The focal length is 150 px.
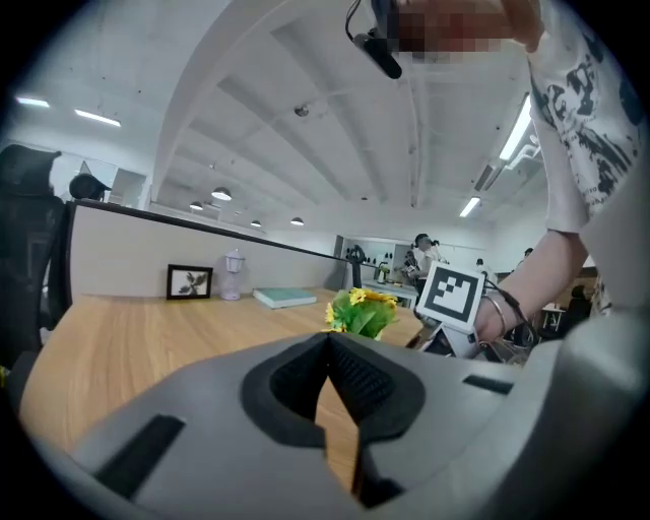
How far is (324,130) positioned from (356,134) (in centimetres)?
68.2

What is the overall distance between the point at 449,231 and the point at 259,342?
19.890ft

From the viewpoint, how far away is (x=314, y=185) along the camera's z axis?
4.942m

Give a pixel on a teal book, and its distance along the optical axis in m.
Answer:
[286, 298], 0.584 m

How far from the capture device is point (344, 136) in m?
2.727

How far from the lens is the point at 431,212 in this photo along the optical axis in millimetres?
4607

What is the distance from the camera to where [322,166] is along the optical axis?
393.8cm

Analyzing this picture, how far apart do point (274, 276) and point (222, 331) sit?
0.478m

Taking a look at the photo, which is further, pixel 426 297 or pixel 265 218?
pixel 265 218

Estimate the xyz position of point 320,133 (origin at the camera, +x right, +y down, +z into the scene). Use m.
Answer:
(-0.111, -2.677, 2.751)

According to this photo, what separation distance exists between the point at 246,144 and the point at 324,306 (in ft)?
14.121

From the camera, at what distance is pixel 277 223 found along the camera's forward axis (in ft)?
21.117

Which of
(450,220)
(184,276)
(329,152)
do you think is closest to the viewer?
(184,276)

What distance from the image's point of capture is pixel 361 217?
577.6 centimetres

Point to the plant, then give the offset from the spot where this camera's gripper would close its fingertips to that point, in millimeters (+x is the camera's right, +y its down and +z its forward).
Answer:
(359, 311), offset (52, 43, 153)

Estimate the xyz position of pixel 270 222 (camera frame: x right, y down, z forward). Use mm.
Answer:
(-2405, -1527, 6382)

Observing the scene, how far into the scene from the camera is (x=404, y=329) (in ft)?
1.614

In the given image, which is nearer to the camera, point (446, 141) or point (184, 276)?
point (184, 276)

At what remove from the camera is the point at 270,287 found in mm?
742
